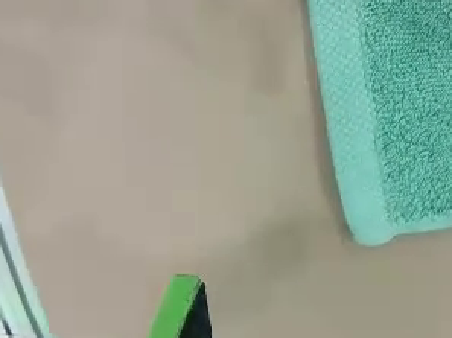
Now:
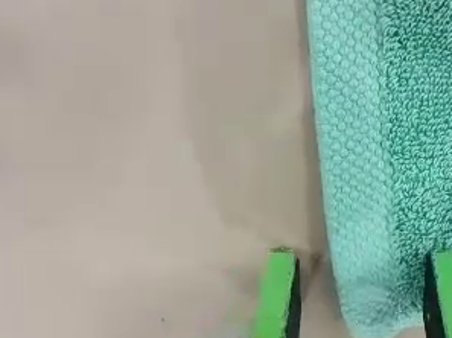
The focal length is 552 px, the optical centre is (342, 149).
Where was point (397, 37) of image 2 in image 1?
[371, 7]
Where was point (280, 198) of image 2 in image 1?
[295, 131]
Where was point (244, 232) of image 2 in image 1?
[269, 159]
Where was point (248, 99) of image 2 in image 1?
[268, 58]
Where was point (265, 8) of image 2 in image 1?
out of view
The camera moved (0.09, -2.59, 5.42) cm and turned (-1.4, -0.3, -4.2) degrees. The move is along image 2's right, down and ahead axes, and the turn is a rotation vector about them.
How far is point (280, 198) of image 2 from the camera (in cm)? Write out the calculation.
In image 1: (295, 131)
Lens distortion: small
Corrected for the turn = (295, 131) rotated by (1.4, 0.3, 4.2) degrees = (300, 114)
Parallax in y = 114 - 198 = -84 px
Pixels from centre = 114 - 149 = -35 px
Depth = (focal length × move down - pixels from centre × move ahead) / parallax = (552 × (-2.59) - (-35) × 5.42) / (-84) = (-1429.68 - (-189.7)) / (-84) = -1239.98 / (-84) = 14.8 cm
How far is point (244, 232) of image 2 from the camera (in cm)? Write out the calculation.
In image 1: (269, 159)
Lens distortion: small
Corrected for the turn = (269, 159) rotated by (1.4, 0.3, 4.2) degrees = (272, 140)
Parallax in y = 140 - 232 = -92 px
Pixels from centre = 140 - 149 = -9 px
Depth = (focal length × move down - pixels from centre × move ahead) / parallax = (552 × (-2.59) - (-9) × 5.42) / (-92) = (-1429.68 - (-48.78)) / (-92) = -1380.9 / (-92) = 15.0 cm
